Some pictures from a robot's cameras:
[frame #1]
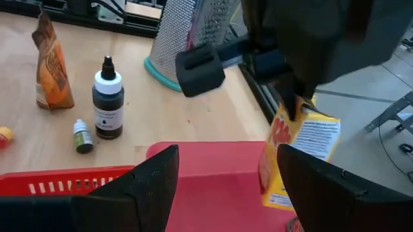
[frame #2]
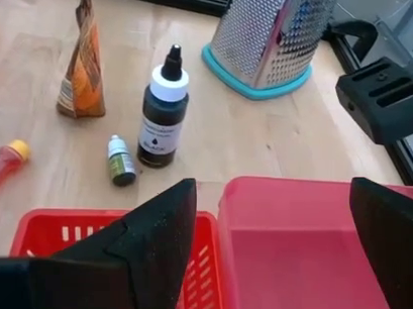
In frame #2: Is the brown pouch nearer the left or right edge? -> Left.
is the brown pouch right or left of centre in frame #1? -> Left.
